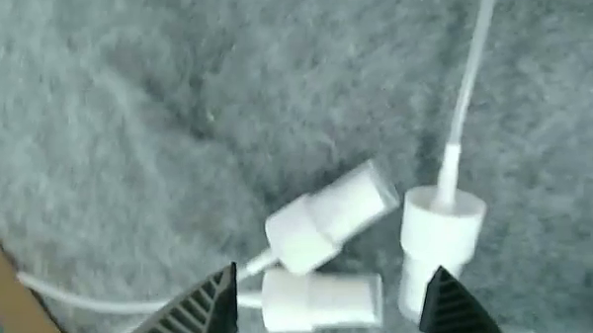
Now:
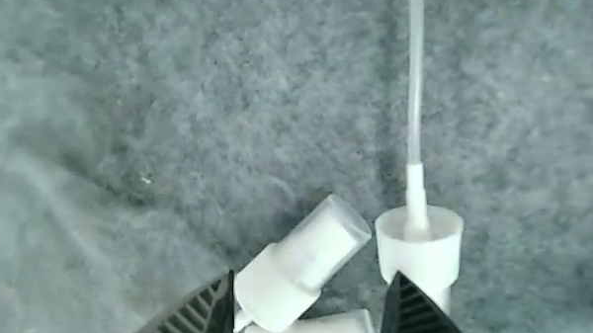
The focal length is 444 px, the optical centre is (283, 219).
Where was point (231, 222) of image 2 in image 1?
[276, 169]
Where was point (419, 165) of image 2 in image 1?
[457, 147]
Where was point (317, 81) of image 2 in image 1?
[383, 53]
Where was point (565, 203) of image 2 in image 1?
[589, 212]
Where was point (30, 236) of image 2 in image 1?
[100, 146]
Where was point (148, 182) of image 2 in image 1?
[212, 118]
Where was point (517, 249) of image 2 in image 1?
[533, 248]
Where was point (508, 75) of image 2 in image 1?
[559, 80]
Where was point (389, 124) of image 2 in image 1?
[439, 106]
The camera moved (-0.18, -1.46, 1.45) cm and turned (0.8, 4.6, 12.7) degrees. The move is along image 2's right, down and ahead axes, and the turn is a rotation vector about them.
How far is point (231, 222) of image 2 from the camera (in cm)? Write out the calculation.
In image 1: (276, 169)
Lens distortion: small
With the camera's turn undone = (276, 169) rotated by (-0.8, -4.6, -12.7) degrees = (230, 182)
Shift in y = 182 - 222 = -40 px
Pixels from centre = 182 - 219 = -37 px
Depth = (focal length · move down - pixels from centre · move ahead) / shift = (444 · (-1.46) - (-37) · 1.45) / (-40) = (-648.24 - (-53.65)) / (-40) = -594.59 / (-40) = 14.9 cm
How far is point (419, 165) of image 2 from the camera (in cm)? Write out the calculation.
In image 1: (457, 147)
Lens distortion: small
With the camera's turn undone = (457, 147) rotated by (-0.8, -4.6, -12.7) degrees = (398, 124)
Shift in y = 124 - 165 = -41 px
Pixels from centre = 124 - 219 = -95 px
Depth = (focal length · move down - pixels from centre · move ahead) / shift = (444 · (-1.46) - (-95) · 1.45) / (-41) = (-648.24 - (-137.75)) / (-41) = -510.49 / (-41) = 12.5 cm
